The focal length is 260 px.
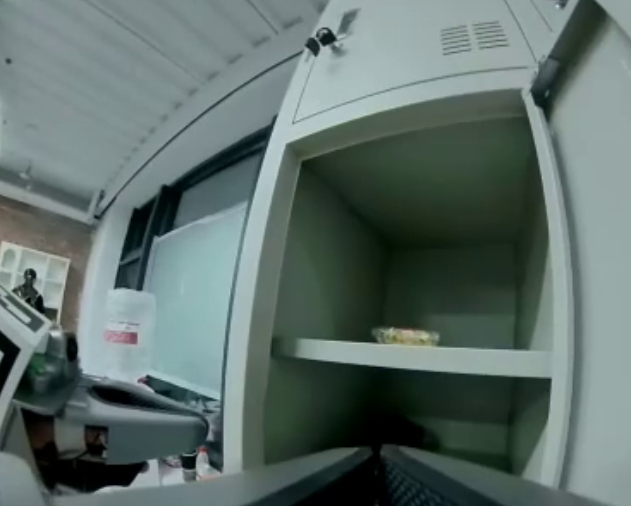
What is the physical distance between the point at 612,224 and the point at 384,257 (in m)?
0.471

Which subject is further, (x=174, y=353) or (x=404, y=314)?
(x=174, y=353)

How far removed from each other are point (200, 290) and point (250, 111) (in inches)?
48.44

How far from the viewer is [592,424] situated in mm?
62

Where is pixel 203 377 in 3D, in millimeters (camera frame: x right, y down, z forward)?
(-727, 728, 1484)

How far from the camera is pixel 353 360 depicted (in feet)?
0.723

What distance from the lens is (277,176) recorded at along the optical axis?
0.285m

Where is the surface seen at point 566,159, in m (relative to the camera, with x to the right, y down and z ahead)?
(0.157, -0.074, 0.124)

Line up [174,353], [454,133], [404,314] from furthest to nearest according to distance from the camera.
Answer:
[174,353], [404,314], [454,133]

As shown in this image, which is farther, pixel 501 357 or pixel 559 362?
pixel 501 357

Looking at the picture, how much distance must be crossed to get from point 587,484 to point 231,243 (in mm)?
1776

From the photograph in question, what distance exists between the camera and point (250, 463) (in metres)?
0.194

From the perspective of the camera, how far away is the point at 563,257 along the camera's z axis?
107 mm

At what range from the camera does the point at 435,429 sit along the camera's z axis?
403 millimetres

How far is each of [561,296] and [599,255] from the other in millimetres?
31

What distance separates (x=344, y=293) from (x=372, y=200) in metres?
0.149

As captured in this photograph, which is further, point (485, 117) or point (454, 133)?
point (454, 133)

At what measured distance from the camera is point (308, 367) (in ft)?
0.957

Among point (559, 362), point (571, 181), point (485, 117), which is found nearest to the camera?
point (559, 362)

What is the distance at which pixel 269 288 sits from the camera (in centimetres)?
25.5

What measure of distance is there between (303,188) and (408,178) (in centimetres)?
13.4

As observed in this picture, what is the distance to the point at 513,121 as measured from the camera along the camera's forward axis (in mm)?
202

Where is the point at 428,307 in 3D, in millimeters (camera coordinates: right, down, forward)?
(236, 108, 500)
